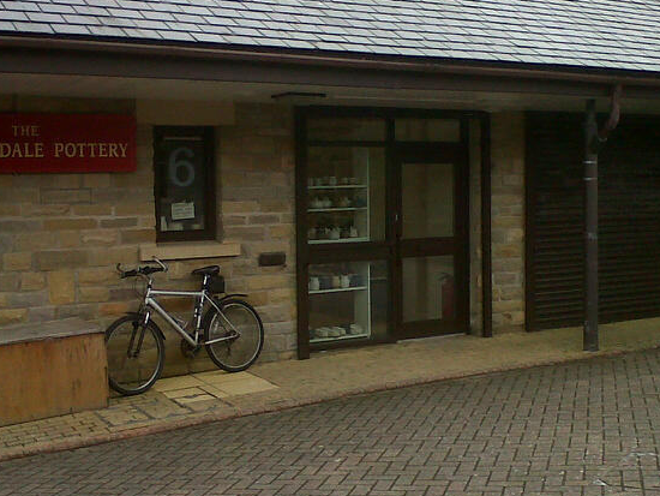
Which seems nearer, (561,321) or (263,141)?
(263,141)

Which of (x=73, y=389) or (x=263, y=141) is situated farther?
(x=263, y=141)

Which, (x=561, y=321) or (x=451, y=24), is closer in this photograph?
(x=451, y=24)

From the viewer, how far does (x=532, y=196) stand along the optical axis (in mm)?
10810

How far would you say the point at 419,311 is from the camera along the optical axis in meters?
10.4

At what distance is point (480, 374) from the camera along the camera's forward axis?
346 inches

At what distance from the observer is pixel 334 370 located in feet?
29.1

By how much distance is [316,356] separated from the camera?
9.55 m

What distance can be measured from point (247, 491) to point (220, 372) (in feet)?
10.7

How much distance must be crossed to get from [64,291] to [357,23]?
3497mm

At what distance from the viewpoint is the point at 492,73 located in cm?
836

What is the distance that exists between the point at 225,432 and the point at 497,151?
5144 millimetres

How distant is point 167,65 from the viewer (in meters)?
6.89

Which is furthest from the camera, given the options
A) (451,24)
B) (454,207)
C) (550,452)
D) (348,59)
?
(454,207)

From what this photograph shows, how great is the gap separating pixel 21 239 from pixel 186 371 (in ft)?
6.51

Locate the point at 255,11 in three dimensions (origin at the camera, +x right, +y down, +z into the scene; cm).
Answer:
(-64, -201, 793)

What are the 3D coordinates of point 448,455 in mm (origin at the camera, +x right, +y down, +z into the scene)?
(785, 1377, 6268)

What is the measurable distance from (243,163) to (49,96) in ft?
6.39

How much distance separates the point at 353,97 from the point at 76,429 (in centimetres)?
413

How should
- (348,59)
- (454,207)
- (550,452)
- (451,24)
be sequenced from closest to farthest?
(550,452)
(348,59)
(451,24)
(454,207)

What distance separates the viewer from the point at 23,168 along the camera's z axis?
25.9 ft

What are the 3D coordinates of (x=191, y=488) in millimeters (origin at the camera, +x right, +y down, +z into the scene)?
(-838, 1450, 5713)

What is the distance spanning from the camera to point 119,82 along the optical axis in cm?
727
